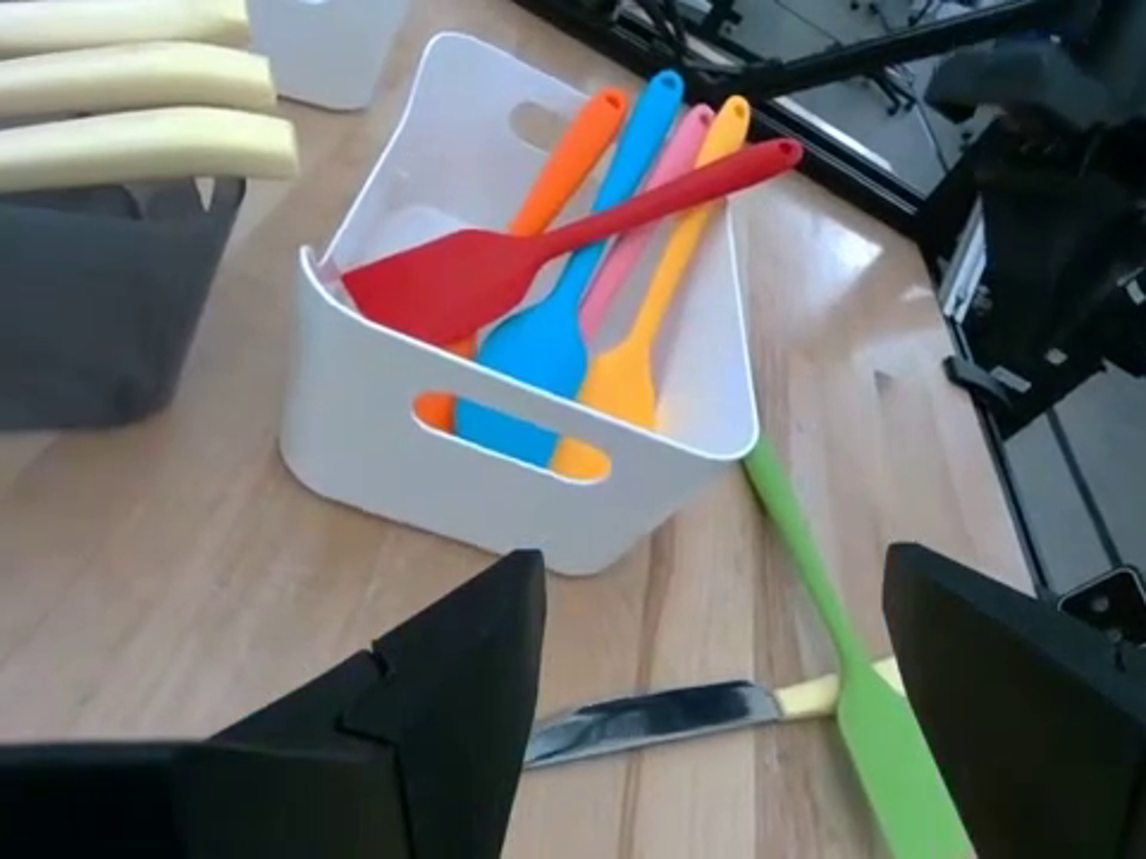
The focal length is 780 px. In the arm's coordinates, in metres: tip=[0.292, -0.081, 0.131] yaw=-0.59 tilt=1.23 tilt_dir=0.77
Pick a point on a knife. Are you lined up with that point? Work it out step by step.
Knife: at (617, 726)
Spot straight below the gripper: below the picture
Offset right in the picture ≈ 0.057 m
Offset up in the picture ≈ 0.048 m
Picture right, in the arm's axes = (cos(yaw), sin(yaw)) = (cos(-0.59), sin(-0.59)) = (0.831, -0.556)
Picture up, in the arm's axes = (-sin(yaw), cos(yaw)) = (0.556, 0.831)
Move = offset right × picture right + offset up × picture up = 0.057 × (0.831, -0.556) + 0.048 × (0.556, 0.831) = (0.074, 0.008) m
New position = tip + move = (0.292, -0.081) + (0.074, 0.008) = (0.366, -0.073) m
Length of the move = √(0.074² + 0.008²) = 0.074 m
Lined up (within 0.02 m)? 0.074 ≥ 0.02, so no
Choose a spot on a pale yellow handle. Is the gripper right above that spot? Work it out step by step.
Pale yellow handle: at (808, 700)
Spot straight below the gripper: below the picture
Offset right in the picture ≈ 0.132 m
Offset up in the picture ≈ 0.074 m
Picture right, in the arm's axes = (cos(yaw), sin(yaw)) = (cos(-0.59), sin(-0.59)) = (0.831, -0.556)
Picture up, in the arm's axes = (-sin(yaw), cos(yaw)) = (0.556, 0.831)
Move = offset right × picture right + offset up × picture up = 0.132 × (0.831, -0.556) + 0.074 × (0.556, 0.831) = (0.151, -0.012) m
New position = tip + move = (0.292, -0.081) + (0.151, -0.012) = (0.443, -0.093) m
Length of the move = √(0.151² + (-0.012)²) = 0.151 m
Lined up (within 0.02 m)? 0.151 ≥ 0.02, so no
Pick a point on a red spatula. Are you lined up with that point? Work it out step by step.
Red spatula: at (442, 287)
Spot straight below the gripper: below the picture
Offset right in the picture ≈ -0.039 m
Offset up in the picture ≈ 0.170 m
Picture right, in the arm's axes = (cos(yaw), sin(yaw)) = (cos(-0.59), sin(-0.59)) = (0.831, -0.556)
Picture up, in the arm's axes = (-sin(yaw), cos(yaw)) = (0.556, 0.831)
Move = offset right × picture right + offset up × picture up = -0.039 × (0.831, -0.556) + 0.170 × (0.556, 0.831) = (0.062, 0.163) m
New position = tip + move = (0.292, -0.081) + (0.062, 0.163) = (0.354, 0.082) m
Length of the move = √(0.062² + 0.163²) = 0.174 m
Lined up (within 0.02 m)? 0.174 ≥ 0.02, so no
